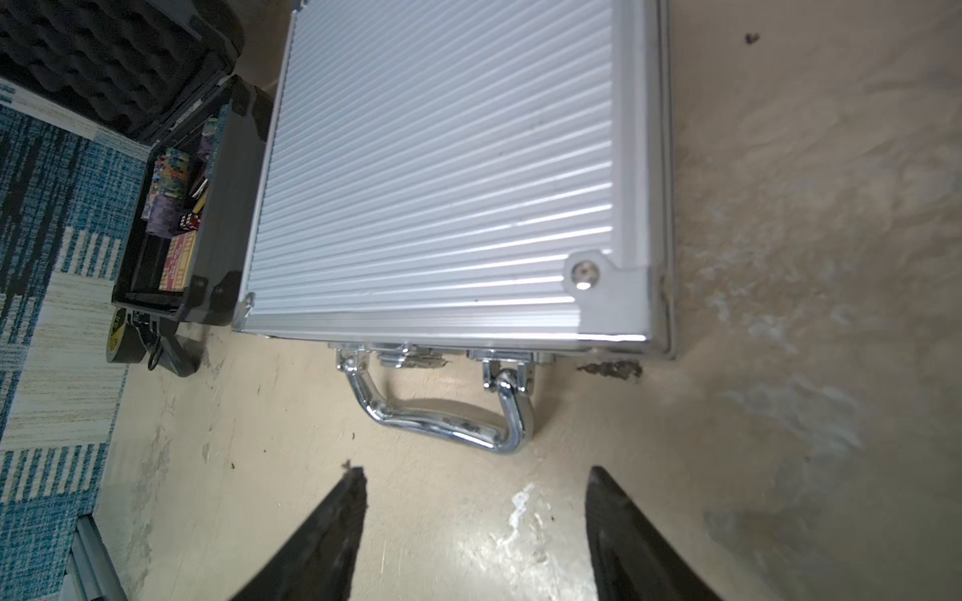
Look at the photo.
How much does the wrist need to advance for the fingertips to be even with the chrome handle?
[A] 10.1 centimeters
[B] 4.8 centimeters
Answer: [B]
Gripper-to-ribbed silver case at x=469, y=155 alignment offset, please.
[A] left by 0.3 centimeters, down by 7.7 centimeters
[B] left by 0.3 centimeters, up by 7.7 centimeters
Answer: [B]
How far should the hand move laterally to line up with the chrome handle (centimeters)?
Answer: Right by 1.0 centimeters
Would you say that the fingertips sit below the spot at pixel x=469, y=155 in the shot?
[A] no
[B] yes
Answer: [B]
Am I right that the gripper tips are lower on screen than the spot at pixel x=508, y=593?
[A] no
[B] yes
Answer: [A]
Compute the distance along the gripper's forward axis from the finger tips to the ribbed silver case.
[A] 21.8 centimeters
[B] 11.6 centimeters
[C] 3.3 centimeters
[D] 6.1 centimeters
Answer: [D]
